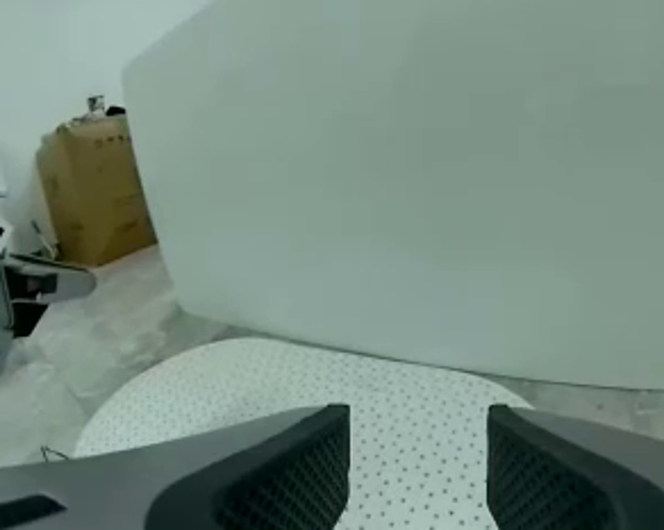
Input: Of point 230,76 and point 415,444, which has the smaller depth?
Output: Point 415,444
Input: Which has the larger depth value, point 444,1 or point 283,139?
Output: Point 283,139
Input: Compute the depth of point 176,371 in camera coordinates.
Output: Roughly 60.6 cm
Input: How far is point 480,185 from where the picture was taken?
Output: Roughly 32.4 cm
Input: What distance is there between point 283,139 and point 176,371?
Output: Roughly 43.6 cm
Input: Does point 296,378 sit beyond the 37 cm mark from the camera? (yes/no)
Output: Yes
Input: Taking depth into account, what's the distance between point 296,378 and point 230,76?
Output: Roughly 45.4 cm
